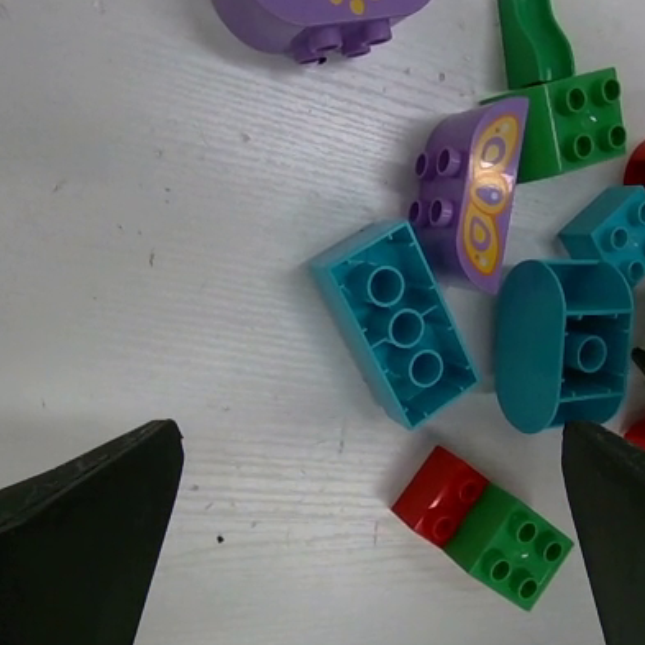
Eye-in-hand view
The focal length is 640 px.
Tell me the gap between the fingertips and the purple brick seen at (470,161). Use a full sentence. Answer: The purple brick seen at (470,161) sits 4 inches from the gripper's fingertips.
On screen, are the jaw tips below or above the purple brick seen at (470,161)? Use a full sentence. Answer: The jaw tips appear below the purple brick seen at (470,161) in the shot.
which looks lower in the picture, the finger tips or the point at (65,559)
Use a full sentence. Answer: The point at (65,559) is lower in the picture.
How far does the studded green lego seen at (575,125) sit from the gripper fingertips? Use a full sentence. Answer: From the fingertips, the distance to the studded green lego seen at (575,125) comes to 6 inches.
